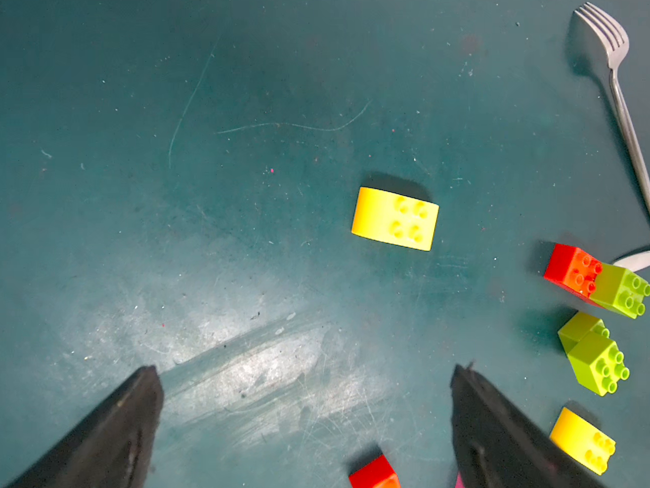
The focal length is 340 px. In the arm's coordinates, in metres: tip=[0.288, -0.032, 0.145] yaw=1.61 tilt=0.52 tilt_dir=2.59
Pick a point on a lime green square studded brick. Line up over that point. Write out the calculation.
Lime green square studded brick: pixel (622, 290)
Going straight down, the gripper lands at: (245, 270)
Gap right in the picture ≈ 0.296 m
Gap up in the picture ≈ -0.030 m
Picture right, in the arm's axes = (cos(yaw), sin(yaw)) = (cos(1.61), sin(1.61)) = (-0.039, 0.999)
Picture up, in the arm's axes = (-sin(yaw), cos(yaw)) = (-0.999, -0.039)
Move = gap right * picture right + gap up * picture up = 0.296 * (-0.039, 0.999) + (-0.030) * (-0.999, -0.039) = (0.018, 0.297) m
Goal = tip + move = (0.288, -0.032) + (0.018, 0.297) = (0.306, 0.265) m
Distance to move = sqrt(0.018^2 + 0.297^2) = 0.298 m
Lined up already (within 0.02 m)? 0.298 >= 0.02, so no
